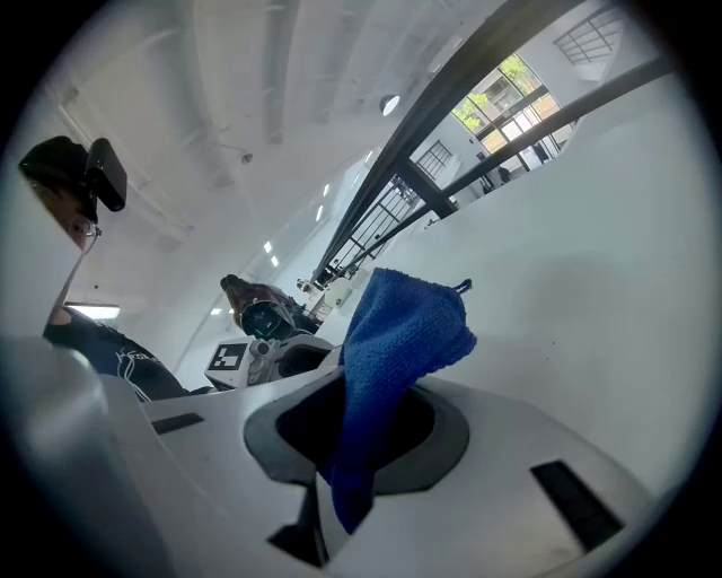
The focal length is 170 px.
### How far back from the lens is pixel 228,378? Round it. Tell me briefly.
Around 17 centimetres.

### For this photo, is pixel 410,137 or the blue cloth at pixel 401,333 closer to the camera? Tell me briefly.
That would be the blue cloth at pixel 401,333.

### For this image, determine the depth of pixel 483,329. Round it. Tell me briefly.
16 centimetres, roughly.

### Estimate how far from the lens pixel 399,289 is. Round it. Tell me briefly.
9 centimetres, roughly.

